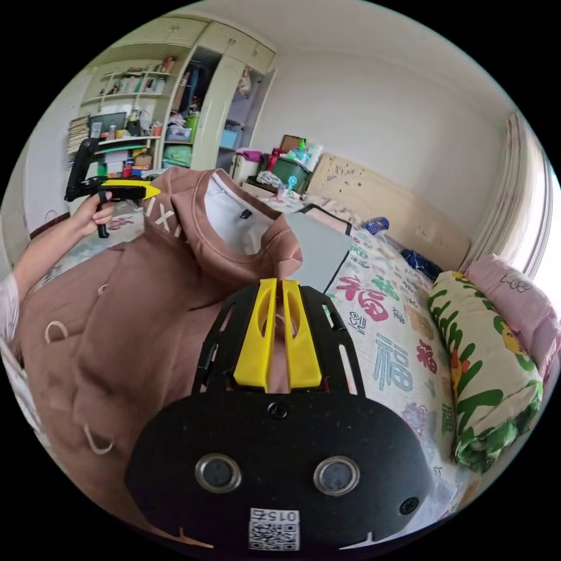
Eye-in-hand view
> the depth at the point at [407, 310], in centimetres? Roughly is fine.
67
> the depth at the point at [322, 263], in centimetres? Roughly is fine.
72
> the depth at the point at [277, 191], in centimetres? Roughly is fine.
182
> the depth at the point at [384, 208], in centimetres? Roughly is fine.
178
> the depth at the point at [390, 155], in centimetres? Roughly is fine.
150
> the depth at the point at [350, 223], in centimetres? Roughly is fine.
163
